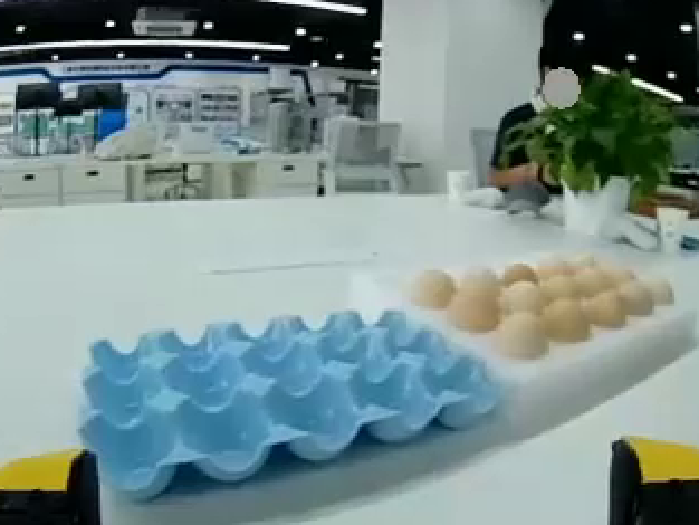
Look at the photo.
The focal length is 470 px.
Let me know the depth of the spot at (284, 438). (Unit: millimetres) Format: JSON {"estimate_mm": 208}
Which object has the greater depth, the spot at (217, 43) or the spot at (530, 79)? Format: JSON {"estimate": "spot at (217, 43)"}
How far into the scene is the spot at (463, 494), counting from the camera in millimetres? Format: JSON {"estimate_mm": 220}
